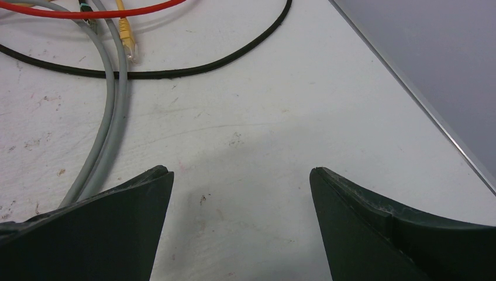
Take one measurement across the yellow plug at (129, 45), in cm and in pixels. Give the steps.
Real size ≈ 4.6 cm
Opposite edges: (121, 18), (135, 63)
Size in the image = sqrt((135 - 121)^2 + (63 - 18)^2) = 47 px
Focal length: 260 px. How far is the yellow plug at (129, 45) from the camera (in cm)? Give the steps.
Distance from the camera = focal length * real size / size in the image = 260 * 4.6 / 47 = 25.4 cm
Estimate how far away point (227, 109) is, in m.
0.225
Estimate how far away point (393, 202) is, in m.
0.090
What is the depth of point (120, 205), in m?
0.088
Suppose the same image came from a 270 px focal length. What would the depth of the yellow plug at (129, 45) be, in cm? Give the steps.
Distance from the camera = focal length * real size / size in the image = 270 * 4.6 / 47 = 26.4 cm
